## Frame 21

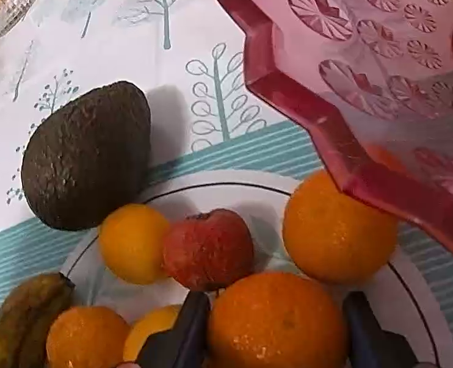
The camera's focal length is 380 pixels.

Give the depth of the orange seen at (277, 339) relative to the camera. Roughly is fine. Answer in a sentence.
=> From where the picture was taken, the orange seen at (277, 339) is about 91 millimetres away.
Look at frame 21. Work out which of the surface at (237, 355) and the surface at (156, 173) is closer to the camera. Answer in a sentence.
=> In the depth comparison of the surface at (237, 355) and the surface at (156, 173), the closer one is the surface at (237, 355).
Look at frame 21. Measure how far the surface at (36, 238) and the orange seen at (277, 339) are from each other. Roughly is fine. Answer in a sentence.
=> The straight-line distance between the surface at (36, 238) and the orange seen at (277, 339) is 175 millimetres.
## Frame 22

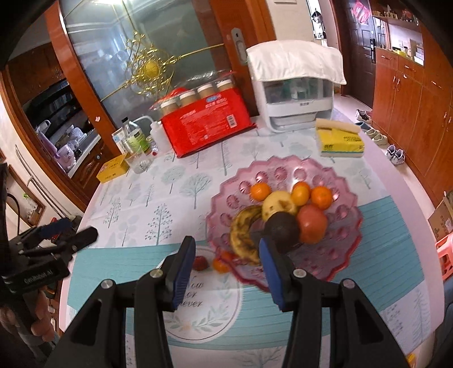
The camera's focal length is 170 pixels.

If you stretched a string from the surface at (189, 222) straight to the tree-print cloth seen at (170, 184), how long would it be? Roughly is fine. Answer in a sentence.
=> The surface at (189, 222) and the tree-print cloth seen at (170, 184) sit about 170 millimetres from each other.
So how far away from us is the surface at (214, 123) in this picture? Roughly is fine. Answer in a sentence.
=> The camera sees the surface at (214, 123) at a depth of 532 millimetres.
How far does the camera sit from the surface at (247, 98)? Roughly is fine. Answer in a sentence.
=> The camera sees the surface at (247, 98) at a depth of 604 millimetres.
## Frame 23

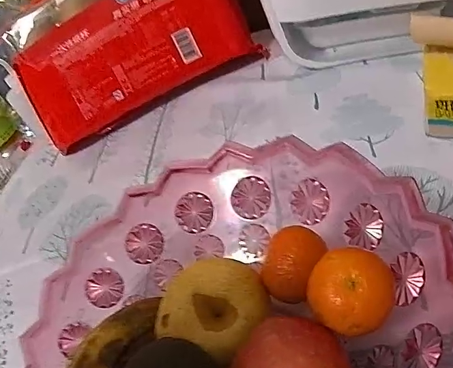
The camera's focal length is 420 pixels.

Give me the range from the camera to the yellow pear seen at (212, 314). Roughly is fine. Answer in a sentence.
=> Along the camera's viewing axis, the yellow pear seen at (212, 314) is 222 millimetres out.
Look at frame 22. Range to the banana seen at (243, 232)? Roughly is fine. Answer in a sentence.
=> From the look of it, the banana seen at (243, 232) is 281 millimetres from the camera.
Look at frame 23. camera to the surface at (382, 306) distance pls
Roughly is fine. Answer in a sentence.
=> The distance between the lens and the surface at (382, 306) is 183 millimetres.
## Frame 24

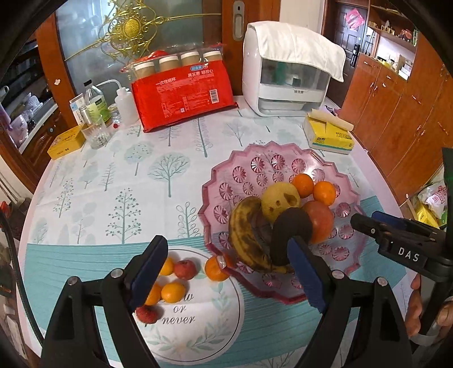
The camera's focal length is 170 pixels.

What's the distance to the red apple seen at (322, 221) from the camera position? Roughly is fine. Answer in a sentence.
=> The red apple seen at (322, 221) is at a depth of 231 millimetres.
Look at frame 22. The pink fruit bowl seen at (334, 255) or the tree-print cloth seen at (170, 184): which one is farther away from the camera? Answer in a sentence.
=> Of the pink fruit bowl seen at (334, 255) and the tree-print cloth seen at (170, 184), the camera is farther from the tree-print cloth.
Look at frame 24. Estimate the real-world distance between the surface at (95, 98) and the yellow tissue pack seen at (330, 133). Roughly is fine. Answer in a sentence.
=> The estimated distance from the yellow tissue pack seen at (330, 133) to the surface at (95, 98) is 734 millimetres.
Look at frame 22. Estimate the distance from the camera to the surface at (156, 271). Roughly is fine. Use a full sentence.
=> The camera's distance to the surface at (156, 271) comes out to 76 millimetres.
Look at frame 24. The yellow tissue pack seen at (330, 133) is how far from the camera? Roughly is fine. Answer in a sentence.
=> The camera is separated from the yellow tissue pack seen at (330, 133) by 376 millimetres.
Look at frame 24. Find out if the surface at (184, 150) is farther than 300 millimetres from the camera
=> yes
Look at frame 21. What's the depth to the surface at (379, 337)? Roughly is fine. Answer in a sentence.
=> Measured from the camera, the surface at (379, 337) is 86 millimetres away.
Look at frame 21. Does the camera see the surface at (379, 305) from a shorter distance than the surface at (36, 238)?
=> yes
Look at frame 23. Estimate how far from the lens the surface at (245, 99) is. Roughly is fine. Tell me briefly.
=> The depth at the surface at (245, 99) is 469 millimetres.
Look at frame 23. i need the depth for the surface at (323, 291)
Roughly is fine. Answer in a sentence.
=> The surface at (323, 291) lies at roughly 193 millimetres from the camera.
